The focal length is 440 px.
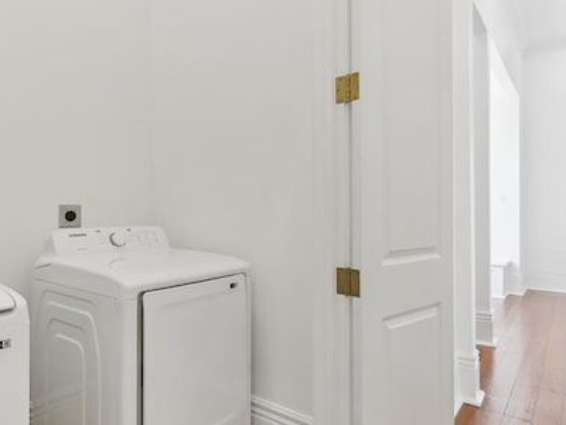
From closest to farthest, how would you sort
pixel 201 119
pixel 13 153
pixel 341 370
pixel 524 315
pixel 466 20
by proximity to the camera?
pixel 341 370, pixel 13 153, pixel 201 119, pixel 466 20, pixel 524 315

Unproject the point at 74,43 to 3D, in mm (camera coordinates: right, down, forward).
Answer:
(-949, -768, 1894)

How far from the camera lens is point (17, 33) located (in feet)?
5.57

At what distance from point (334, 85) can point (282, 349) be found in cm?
105

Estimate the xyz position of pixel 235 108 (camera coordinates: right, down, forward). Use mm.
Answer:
(-216, -463, 1941)

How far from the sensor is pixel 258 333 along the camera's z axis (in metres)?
1.88

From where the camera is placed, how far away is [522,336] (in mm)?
3710

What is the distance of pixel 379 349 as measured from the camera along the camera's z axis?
55.2 inches

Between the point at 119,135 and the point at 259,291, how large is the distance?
1.02 metres

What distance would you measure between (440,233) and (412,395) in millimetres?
558

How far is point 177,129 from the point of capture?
2.14 meters

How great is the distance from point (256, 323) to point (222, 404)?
0.37m

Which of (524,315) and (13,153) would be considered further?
(524,315)

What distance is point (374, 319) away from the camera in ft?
4.50

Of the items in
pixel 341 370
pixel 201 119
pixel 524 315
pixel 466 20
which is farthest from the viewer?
pixel 524 315

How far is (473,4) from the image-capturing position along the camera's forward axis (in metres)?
2.90

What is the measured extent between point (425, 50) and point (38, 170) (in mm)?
1578

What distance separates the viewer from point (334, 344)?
140cm

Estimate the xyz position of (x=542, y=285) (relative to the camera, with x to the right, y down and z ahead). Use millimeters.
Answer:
(3019, 851, 5604)

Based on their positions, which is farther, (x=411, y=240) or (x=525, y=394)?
(x=525, y=394)

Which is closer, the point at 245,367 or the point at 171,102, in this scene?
the point at 245,367

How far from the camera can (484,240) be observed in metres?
3.34

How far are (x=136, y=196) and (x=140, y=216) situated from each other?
0.10 metres
